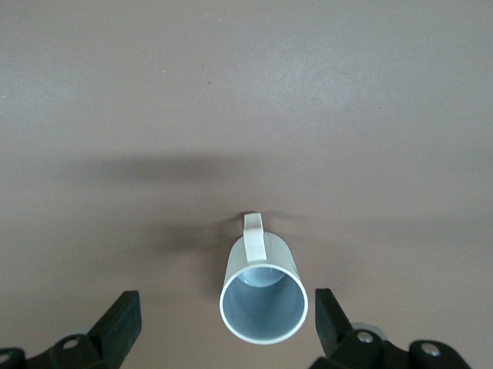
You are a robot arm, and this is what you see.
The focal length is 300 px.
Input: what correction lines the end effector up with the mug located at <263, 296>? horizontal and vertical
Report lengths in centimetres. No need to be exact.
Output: right 3cm, down 9cm
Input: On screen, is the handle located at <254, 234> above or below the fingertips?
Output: above
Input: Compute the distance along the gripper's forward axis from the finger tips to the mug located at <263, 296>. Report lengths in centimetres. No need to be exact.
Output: 18cm
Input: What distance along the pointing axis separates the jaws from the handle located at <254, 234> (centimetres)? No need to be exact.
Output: 13cm
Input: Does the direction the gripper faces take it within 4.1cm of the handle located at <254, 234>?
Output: yes
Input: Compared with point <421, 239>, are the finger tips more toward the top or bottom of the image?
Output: bottom
